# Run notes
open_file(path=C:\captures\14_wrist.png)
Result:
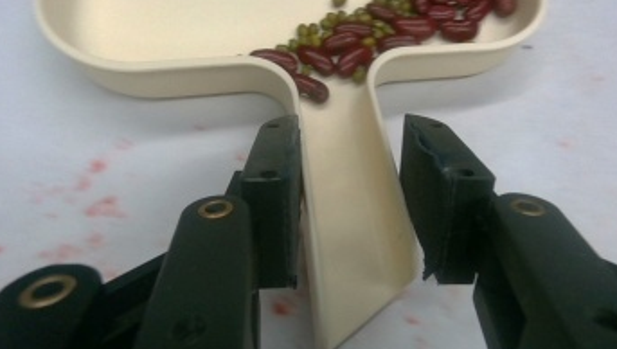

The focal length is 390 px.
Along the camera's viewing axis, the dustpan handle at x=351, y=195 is 12 centimetres out.
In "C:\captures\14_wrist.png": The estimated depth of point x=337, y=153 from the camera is 12 centimetres.
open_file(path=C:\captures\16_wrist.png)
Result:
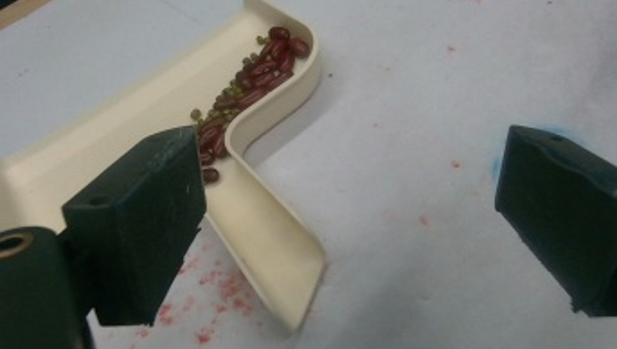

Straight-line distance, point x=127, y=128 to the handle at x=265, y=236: 12 centimetres.
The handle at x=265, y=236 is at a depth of 16 centimetres.
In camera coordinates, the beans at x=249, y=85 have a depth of 21 centimetres.
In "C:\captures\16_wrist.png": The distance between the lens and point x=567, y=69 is 17 centimetres.
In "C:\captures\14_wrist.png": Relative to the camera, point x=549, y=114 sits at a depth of 14 centimetres.
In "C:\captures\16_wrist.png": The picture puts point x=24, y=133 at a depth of 25 centimetres.
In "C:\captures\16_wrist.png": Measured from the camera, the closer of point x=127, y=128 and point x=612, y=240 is point x=612, y=240.
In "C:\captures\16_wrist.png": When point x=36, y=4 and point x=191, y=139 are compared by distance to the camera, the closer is point x=191, y=139.
